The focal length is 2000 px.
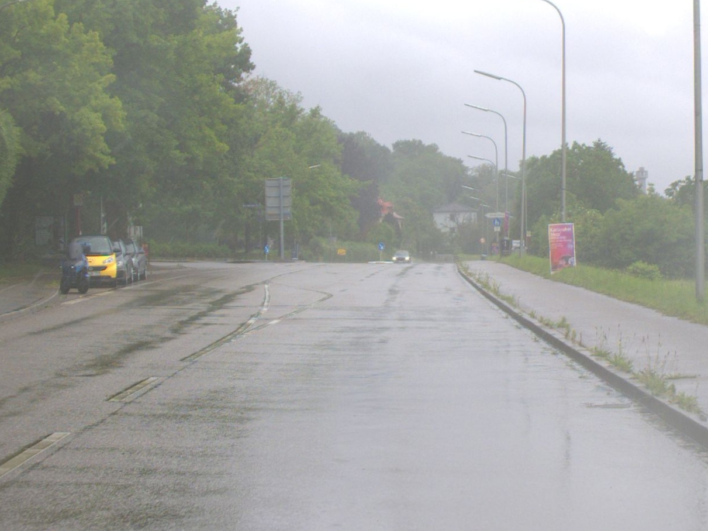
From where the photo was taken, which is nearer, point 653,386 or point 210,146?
point 653,386

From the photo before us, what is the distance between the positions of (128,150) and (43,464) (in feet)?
192

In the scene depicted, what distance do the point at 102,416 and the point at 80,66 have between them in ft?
165

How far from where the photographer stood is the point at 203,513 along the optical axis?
1088 cm

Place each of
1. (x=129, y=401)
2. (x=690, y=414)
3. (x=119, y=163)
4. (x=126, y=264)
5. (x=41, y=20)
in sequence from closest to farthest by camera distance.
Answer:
(x=690, y=414) → (x=129, y=401) → (x=126, y=264) → (x=41, y=20) → (x=119, y=163)

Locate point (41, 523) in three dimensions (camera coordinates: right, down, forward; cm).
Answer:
(-162, 133, 1042)

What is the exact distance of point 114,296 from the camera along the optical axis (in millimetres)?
57666

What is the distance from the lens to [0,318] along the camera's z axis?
33.1 m

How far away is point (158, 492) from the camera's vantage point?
11675 millimetres

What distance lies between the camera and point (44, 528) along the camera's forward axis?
10.2m

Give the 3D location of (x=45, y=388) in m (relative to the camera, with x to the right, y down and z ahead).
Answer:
(-2.99, 1.19, 19.52)

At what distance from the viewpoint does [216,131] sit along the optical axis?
77.9 meters

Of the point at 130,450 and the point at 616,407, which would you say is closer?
the point at 130,450

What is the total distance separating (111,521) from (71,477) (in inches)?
72.9

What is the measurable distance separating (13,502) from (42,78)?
53.3 meters

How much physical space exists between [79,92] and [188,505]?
55.1 m

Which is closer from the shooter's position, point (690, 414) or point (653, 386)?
point (690, 414)

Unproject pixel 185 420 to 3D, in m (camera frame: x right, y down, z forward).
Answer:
(-1.36, 1.24, 16.17)

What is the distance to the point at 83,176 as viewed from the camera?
78.4 m

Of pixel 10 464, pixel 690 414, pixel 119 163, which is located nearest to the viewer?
pixel 10 464

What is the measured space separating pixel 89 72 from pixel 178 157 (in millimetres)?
10711

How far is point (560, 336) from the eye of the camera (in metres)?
29.4

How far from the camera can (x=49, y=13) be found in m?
63.9
